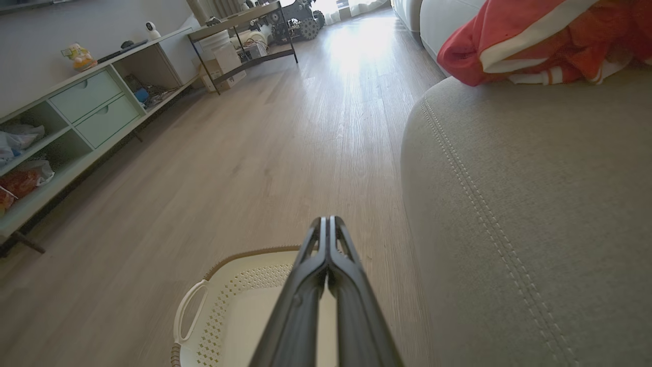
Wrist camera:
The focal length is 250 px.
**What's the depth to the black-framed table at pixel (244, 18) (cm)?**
~192 cm

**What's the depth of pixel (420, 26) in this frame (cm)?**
~140 cm

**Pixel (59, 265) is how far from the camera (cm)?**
~96 cm

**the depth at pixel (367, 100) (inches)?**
~50 in

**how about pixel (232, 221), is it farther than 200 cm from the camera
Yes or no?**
no

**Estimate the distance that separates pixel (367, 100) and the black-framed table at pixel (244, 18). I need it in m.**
~1.35 m

